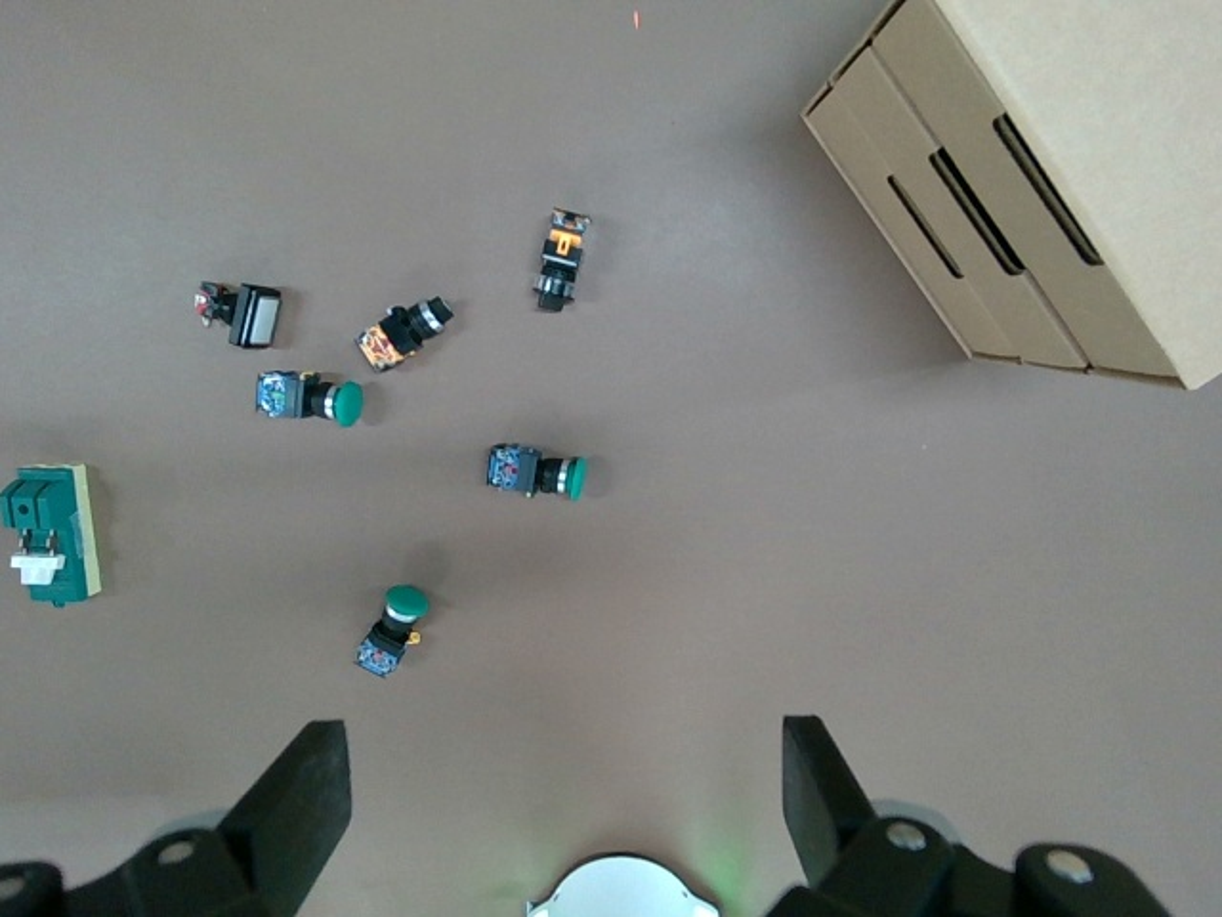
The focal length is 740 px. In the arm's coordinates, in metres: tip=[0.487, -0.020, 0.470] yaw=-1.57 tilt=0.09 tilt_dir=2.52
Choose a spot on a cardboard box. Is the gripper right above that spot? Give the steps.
Cardboard box: pixel (1028, 148)
Spot straight below the gripper: (626, 427)
Gap right in the image ≈ 0.198 m
Gap up in the image ≈ 0.168 m
Image right, in the arm's axes = (cos(yaw), sin(yaw)) = (cos(-1.57), sin(-1.57)) = (0.001, -1.000)
Image up, in the arm's axes = (-sin(yaw), cos(yaw)) = (1.000, 0.001)
Move = gap right × image right + gap up × image up = 0.198 × (0.001, -1.000) + 0.168 × (1.000, 0.001) = (0.168, -0.198) m
Goal = tip + move = (0.487, -0.020) + (0.168, -0.198) = (0.655, -0.218) m
Distance to move = √(0.168² + (-0.198)²) = 0.260 m
Lined up (within 0.02 m)? 0.260 ≥ 0.02, so no
